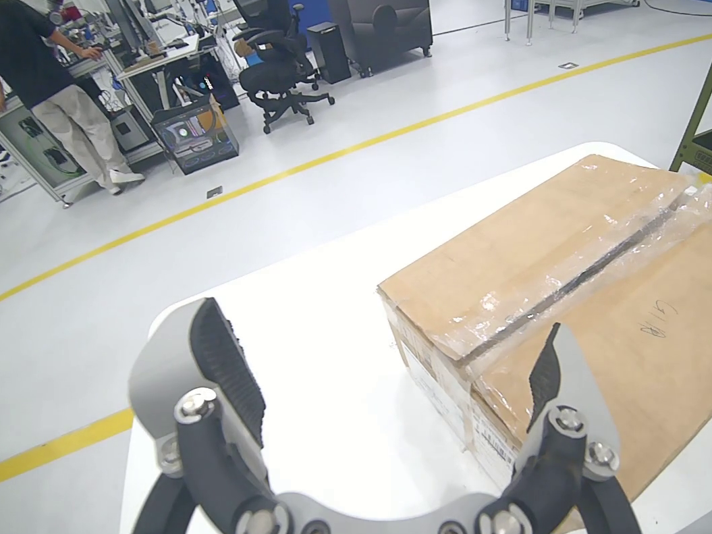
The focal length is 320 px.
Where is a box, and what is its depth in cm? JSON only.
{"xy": [673, 285], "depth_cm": 24.6}
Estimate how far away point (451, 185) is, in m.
1.770
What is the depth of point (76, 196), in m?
2.758
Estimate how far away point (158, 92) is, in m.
2.421
